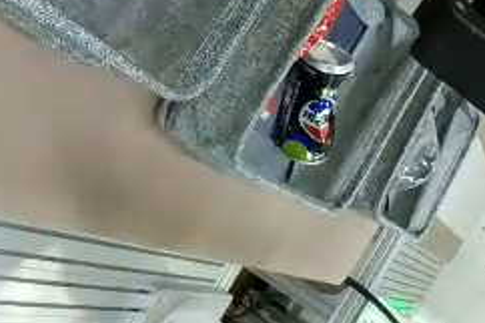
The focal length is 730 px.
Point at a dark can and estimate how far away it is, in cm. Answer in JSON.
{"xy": [309, 107], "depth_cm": 67.2}
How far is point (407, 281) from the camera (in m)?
2.51
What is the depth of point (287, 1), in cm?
51.2
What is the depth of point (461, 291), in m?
3.39
